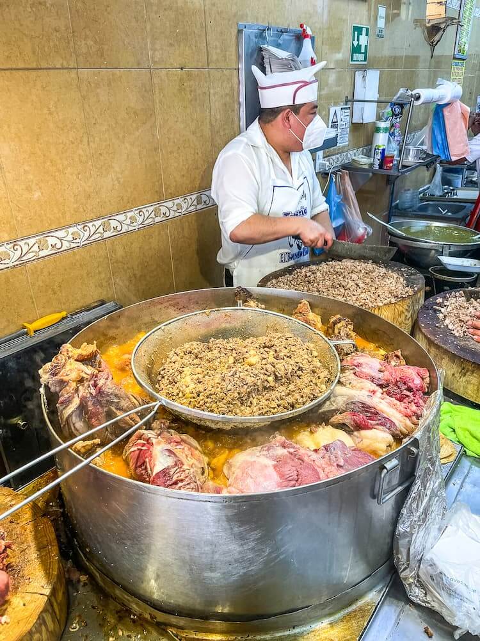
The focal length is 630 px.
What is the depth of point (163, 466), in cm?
129.9
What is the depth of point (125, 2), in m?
2.17
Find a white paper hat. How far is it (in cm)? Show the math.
Pixel: (288, 86)
Edge pixels: (258, 91), (317, 81)
Size in pixels = √((317 - 258)² + (91 - 81)²) = 60 px
Real size ≈ 23.1 cm
Depth = focal length · real size / size in pixels = 630 · 23.1 / 60 = 242.6 cm
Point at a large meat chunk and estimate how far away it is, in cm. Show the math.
Pixel: (288, 465)
Edge pixels: (224, 473), (372, 456)
Size in pixels = √((372 - 224)² + (473 - 456)²) = 149 px
Real size ≈ 31.3 cm
Depth = focal length · real size / size in pixels = 630 · 31.3 / 149 = 132.3 cm
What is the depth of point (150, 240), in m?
2.54
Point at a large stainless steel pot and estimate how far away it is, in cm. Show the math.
Pixel: (253, 528)
Edge pixels: (73, 525), (406, 490)
Size in pixels = √((406 - 73)² + (525 - 490)²) = 335 px
Real size ≈ 68.2 cm
Depth = focal length · real size / size in pixels = 630 · 68.2 / 335 = 128.3 cm
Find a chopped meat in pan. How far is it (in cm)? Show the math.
Pixel: (244, 375)
Edge pixels: (159, 377), (329, 373)
Size in pixels = √((329 - 159)² + (377 - 373)²) = 170 px
Real size ≈ 41.5 cm
Depth = focal length · real size / size in pixels = 630 · 41.5 / 170 = 153.8 cm
